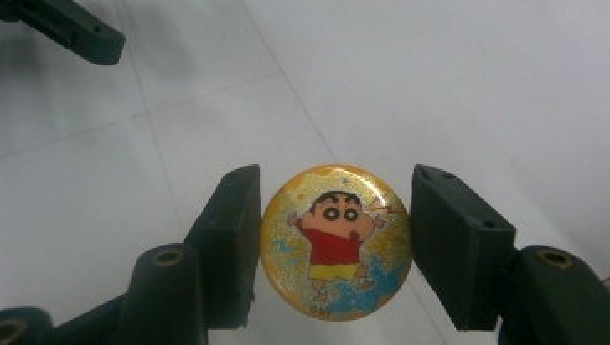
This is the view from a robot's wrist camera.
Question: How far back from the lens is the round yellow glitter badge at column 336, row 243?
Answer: 84 mm.

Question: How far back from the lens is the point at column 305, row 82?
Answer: 245 mm.

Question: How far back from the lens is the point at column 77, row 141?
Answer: 216 mm.

